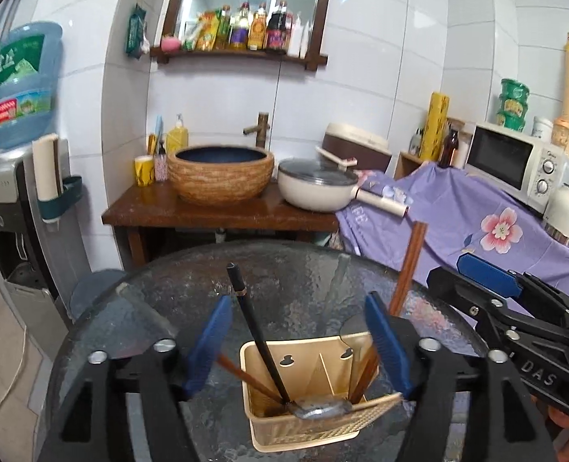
depth check: the point at (269, 130) beyond the point at (351, 134)?
1. No
2. Yes
Answer: 2
What depth would a depth sensor at the camera report for the point at (413, 54)?
1. 93 cm
2. 65 cm
Answer: 1
Calculate the distance from the point at (351, 134) to the point at (427, 89).
1. 65 cm
2. 94 cm
3. 135 cm
Answer: 1
Which is the closer of the two, the point at (110, 287) or the point at (300, 366)?
1. the point at (110, 287)
2. the point at (300, 366)
Answer: 2
How far back from the lens is the point at (427, 89)?
1. 30 cm
2. 46 cm
3. 103 cm
4. 69 cm
Answer: 3
I want to know how far the point at (191, 87) is from the camera.
1. 91 cm
2. 33 cm
3. 55 cm
Answer: 1
If you stretched a string from the point at (413, 54) straight to the point at (110, 287), how long would it be?
1. 154 cm
2. 290 cm
Answer: 1
What is the direct line distance between the point at (191, 87) and the point at (300, 366)?
1. 112 cm
2. 34 cm
3. 62 cm
Answer: 1
